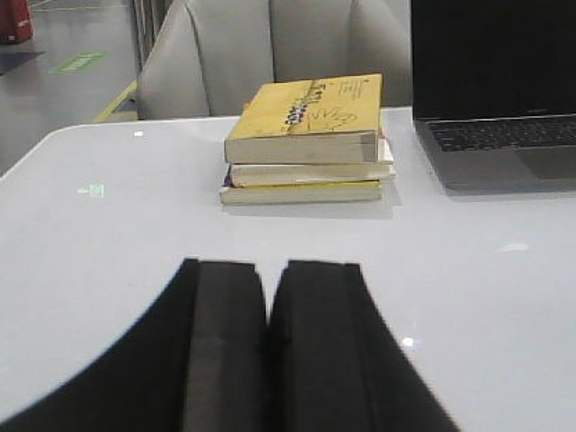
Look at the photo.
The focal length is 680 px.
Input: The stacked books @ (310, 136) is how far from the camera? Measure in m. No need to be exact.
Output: About 0.62m.
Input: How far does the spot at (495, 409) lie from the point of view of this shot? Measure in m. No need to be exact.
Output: Roughly 0.38m.
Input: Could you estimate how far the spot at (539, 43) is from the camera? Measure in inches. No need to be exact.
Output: I'd estimate 31in.
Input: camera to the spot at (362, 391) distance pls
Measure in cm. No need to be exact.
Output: It's about 8cm away.
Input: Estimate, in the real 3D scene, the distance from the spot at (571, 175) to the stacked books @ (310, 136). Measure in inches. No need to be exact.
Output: Estimated: 10in.
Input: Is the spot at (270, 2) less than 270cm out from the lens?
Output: yes
